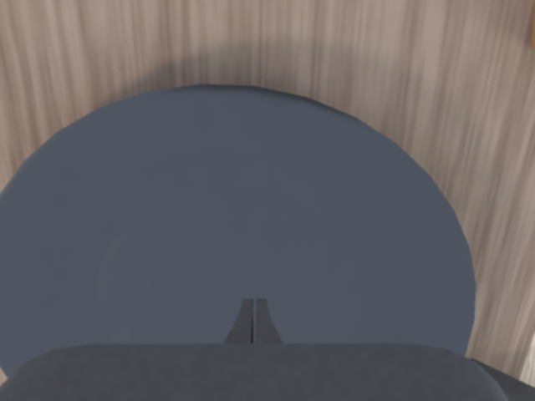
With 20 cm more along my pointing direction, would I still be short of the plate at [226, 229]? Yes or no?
No.
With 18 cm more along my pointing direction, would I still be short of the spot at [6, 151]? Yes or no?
No.
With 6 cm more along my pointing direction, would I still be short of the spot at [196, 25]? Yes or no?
Yes.
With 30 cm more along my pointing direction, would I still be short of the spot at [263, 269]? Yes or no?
No.
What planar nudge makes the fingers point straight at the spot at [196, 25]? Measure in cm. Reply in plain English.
Depth aside, aligning with the spot at [196, 25] needs a move of 2.8 cm to the left and 8.4 cm up.
